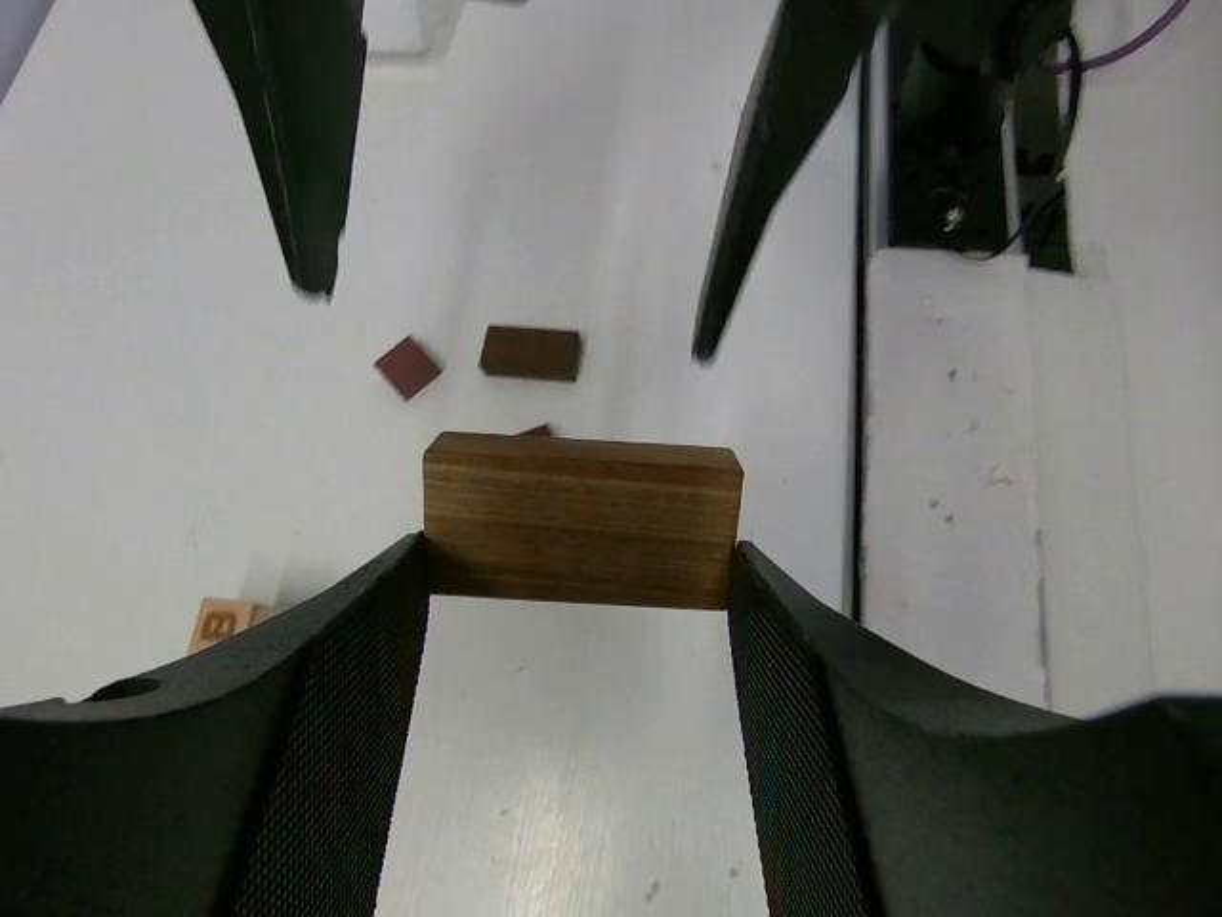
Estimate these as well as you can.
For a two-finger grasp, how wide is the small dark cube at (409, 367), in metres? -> roughly 0.030 metres
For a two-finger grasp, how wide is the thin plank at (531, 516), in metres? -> roughly 0.031 metres
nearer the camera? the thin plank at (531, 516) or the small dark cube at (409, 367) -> the thin plank
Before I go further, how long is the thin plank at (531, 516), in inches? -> roughly 2.3 inches
